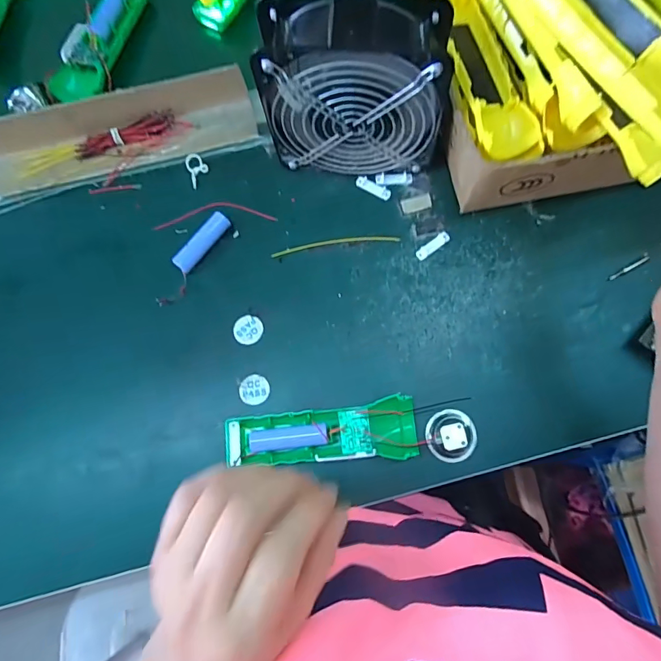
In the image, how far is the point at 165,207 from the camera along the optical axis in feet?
1.518

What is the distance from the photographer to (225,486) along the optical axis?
0.193 metres

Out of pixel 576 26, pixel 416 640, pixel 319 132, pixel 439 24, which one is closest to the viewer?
pixel 416 640

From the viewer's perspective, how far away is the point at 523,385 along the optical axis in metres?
0.400

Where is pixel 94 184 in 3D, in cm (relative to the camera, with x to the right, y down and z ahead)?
(-24.4, -15.2, 47.7)

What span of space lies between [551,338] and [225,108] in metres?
0.411

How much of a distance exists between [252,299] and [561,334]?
0.973ft

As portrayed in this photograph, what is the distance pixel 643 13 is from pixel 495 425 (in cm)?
34.0

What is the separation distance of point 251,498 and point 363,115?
31.6cm

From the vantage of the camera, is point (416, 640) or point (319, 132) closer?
point (416, 640)

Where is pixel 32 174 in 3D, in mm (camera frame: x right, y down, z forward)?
(-308, -163, 481)

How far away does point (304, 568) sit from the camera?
19.0 cm

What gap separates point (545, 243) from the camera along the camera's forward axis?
42.5 cm

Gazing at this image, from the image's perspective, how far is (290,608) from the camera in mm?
190

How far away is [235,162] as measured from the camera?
0.471m

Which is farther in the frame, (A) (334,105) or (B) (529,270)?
(B) (529,270)

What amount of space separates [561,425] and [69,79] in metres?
0.623

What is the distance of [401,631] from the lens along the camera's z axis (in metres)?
0.210

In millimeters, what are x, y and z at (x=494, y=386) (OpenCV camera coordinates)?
(152, 51, 401)

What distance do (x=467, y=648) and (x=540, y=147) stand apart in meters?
0.360

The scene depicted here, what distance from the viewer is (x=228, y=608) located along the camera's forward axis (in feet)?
0.567

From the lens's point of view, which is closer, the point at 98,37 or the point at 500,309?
the point at 500,309

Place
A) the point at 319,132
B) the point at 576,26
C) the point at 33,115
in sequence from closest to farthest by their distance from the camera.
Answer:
1. the point at 576,26
2. the point at 319,132
3. the point at 33,115
